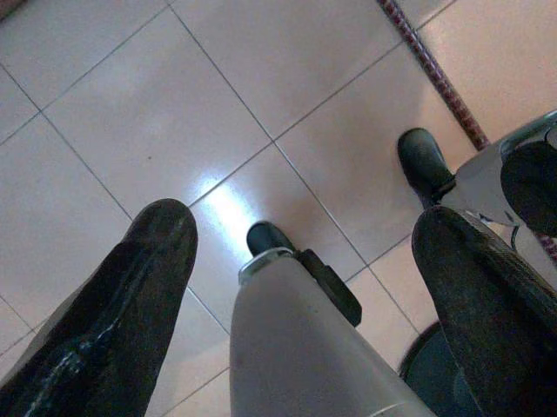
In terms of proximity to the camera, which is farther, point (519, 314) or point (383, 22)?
point (383, 22)

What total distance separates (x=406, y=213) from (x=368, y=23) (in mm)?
341

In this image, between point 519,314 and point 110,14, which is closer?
point 519,314

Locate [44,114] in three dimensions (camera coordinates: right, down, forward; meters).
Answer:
(-0.415, -0.169, 0.608)

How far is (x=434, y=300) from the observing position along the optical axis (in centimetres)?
9.4

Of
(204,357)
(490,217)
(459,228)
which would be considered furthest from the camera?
(204,357)

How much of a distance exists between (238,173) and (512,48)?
0.52 m

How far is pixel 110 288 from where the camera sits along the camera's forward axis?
6.2 centimetres

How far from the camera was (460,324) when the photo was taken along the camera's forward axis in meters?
0.08

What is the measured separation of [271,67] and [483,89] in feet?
1.22

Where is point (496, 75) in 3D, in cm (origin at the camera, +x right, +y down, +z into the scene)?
(37.4, -23.7, 60.5)

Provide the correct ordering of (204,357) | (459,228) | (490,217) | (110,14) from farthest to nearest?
(204,357) → (110,14) → (490,217) → (459,228)

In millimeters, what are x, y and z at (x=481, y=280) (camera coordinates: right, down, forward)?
(41, 14, 71)

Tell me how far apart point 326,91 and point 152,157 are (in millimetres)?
330

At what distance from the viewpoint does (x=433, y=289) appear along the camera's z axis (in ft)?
0.31

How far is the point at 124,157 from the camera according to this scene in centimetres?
62.3

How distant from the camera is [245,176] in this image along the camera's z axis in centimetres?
63.5

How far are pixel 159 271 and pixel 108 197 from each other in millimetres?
632

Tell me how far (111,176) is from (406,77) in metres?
0.55

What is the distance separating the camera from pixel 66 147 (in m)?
0.62

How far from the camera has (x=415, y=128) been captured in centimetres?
62.3

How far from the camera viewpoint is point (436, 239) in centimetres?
9.1
